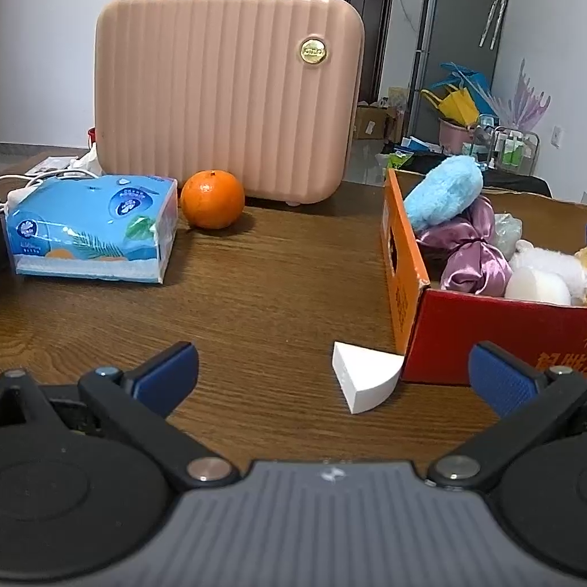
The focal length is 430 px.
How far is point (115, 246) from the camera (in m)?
0.286
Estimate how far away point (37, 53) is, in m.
2.363
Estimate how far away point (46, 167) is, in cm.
51.9
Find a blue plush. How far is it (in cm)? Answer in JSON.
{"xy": [450, 186], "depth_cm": 32.7}
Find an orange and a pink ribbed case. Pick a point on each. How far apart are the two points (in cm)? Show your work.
Orange: pixel (210, 196), depth ≈ 38.8 cm
Pink ribbed case: pixel (203, 80), depth ≈ 40.9 cm
Difference in the image plane ≈ 12.8 cm
Depth difference = 40.9 - 38.8 = 2.1 cm
Distance = √(difference in the image plane² + depth difference²) = √(12.8² + 2.1²) = 13.0 cm
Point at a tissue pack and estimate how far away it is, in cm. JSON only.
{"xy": [112, 227], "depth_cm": 29.0}
